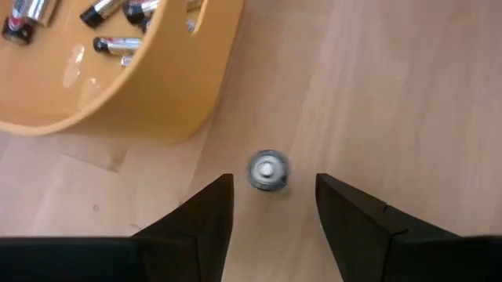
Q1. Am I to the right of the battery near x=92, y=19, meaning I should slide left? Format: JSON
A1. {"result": true}

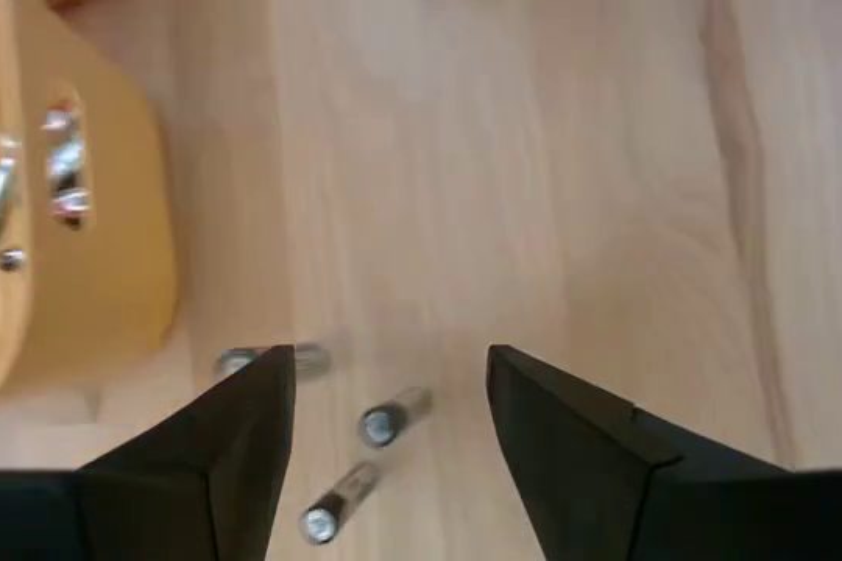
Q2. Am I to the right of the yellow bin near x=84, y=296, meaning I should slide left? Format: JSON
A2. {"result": true}

